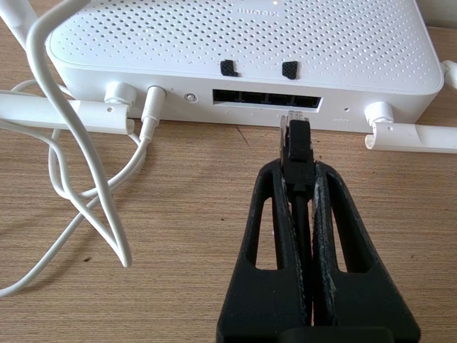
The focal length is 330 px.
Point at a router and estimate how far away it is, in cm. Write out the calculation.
Pixel: (249, 59)
Endpoints: (55, 66), (441, 66)
Span in pixels = 441 - 55 = 386 px
Actual span ≈ 19.0 cm
Distance = focal length · actual span / span in pixels = 330 · 19.0 / 386 = 16.2 cm
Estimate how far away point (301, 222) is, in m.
0.10
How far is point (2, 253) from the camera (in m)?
0.14
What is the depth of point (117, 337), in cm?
12.6
